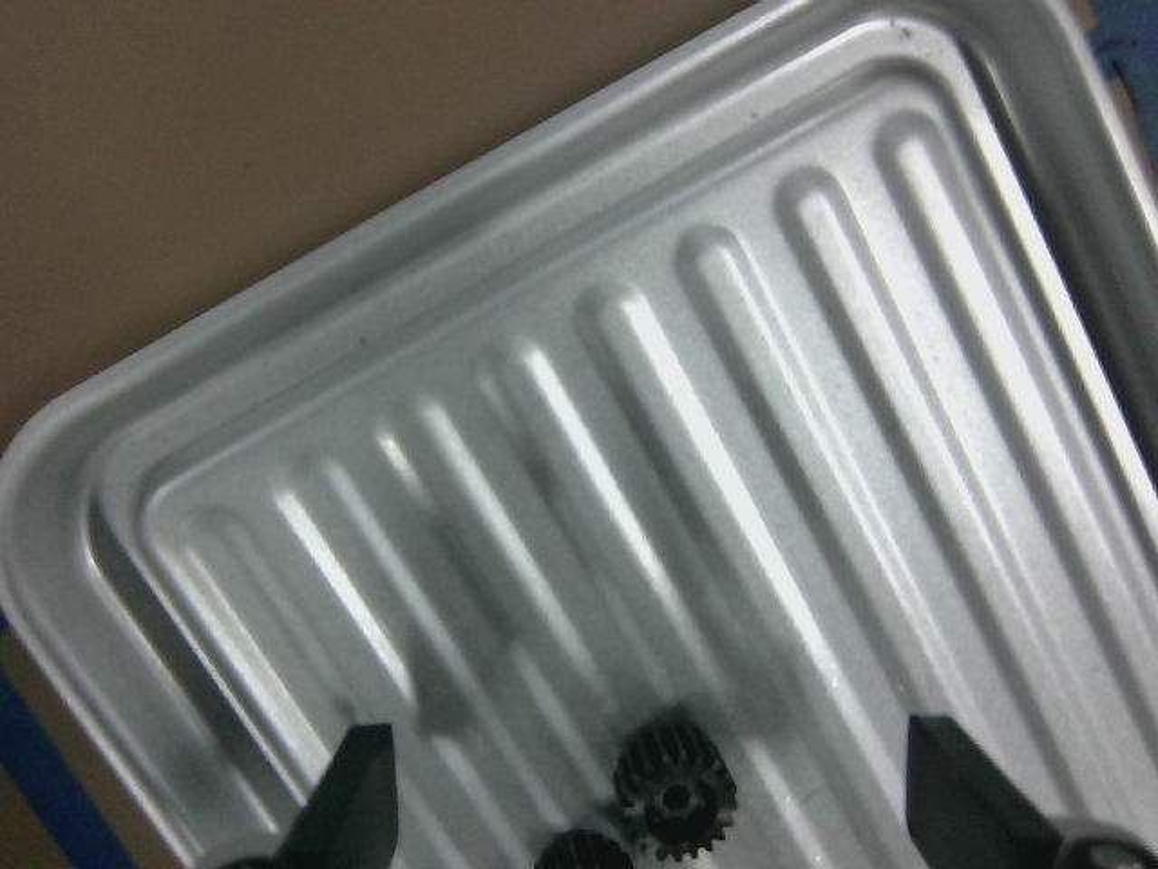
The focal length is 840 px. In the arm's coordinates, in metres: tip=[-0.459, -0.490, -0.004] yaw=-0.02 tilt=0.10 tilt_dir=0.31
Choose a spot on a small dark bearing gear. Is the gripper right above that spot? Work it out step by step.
Small dark bearing gear: at (675, 793)
Going straight down, the gripper lands at: (645, 739)
Offset right in the image ~ 0.004 m
Offset up in the image ~ -0.009 m
Image right, in the arm's axes = (cos(yaw), sin(yaw)) = (cos(-0.02), sin(-0.02)) = (1.000, -0.020)
Image up, in the arm's axes = (-sin(yaw), cos(yaw)) = (0.020, 1.000)
Move = offset right * image right + offset up * image up = 0.004 * (1.000, -0.020) + (-0.009) * (0.020, 1.000) = (0.004, -0.009) m
New position = tip + move = (-0.459, -0.490) + (0.004, -0.009) = (-0.455, -0.499) m
Distance to move = sqrt(0.004**2 + (-0.009)**2) = 0.010 m
Lined up (within 0.02 m)? 0.010 < 0.02, so yes
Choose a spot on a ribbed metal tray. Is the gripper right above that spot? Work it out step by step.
Ribbed metal tray: at (362, 274)
Going straight down, the gripper lands at: (645, 739)
Offset right in the image ~ -0.048 m
Offset up in the image ~ 0.088 m
Image right, in the arm's axes = (cos(yaw), sin(yaw)) = (cos(-0.02), sin(-0.02)) = (1.000, -0.020)
Image up, in the arm's axes = (-sin(yaw), cos(yaw)) = (0.020, 1.000)
Move = offset right * image right + offset up * image up = -0.048 * (1.000, -0.020) + 0.088 * (0.020, 1.000) = (-0.046, 0.089) m
New position = tip + move = (-0.459, -0.490) + (-0.046, 0.089) = (-0.505, -0.401) m
Distance to move = sqrt((-0.046)**2 + 0.089**2) = 0.100 m
Lined up (within 0.02 m)? 0.100 >= 0.02, so no
